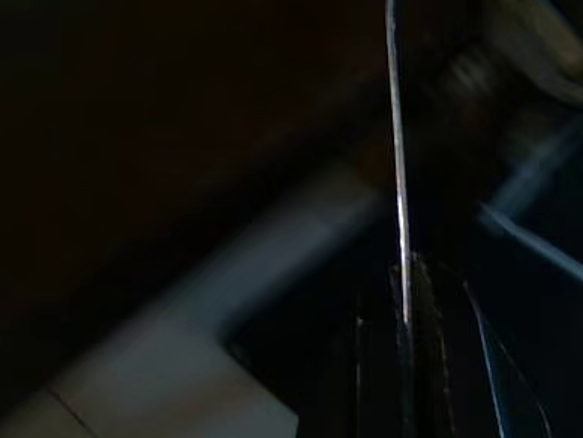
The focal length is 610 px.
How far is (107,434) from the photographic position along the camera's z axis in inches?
33.24

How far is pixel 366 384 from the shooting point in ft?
0.26

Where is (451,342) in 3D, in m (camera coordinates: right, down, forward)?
(0.022, 0.017, 0.081)

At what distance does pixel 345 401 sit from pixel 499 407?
0.02 m

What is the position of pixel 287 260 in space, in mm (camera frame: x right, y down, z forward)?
(-5, 62, 936)

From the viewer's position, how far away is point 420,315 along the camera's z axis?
0.09 meters

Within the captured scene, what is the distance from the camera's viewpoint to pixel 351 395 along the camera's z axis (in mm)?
79

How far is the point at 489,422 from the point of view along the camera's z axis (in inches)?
2.78

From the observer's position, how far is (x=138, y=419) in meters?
0.85

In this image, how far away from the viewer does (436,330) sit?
0.08 metres

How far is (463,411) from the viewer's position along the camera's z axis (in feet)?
0.23

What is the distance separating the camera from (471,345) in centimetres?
8.1

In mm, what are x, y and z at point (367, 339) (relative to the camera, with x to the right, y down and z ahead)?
(11, 17, 87)
